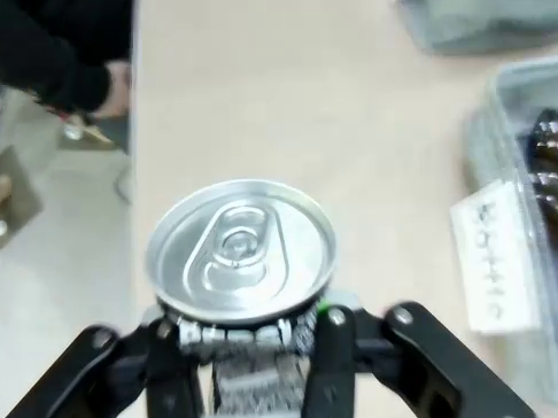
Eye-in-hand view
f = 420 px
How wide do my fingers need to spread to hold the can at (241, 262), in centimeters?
about 5.0 cm

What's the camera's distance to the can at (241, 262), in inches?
about 4.2 in

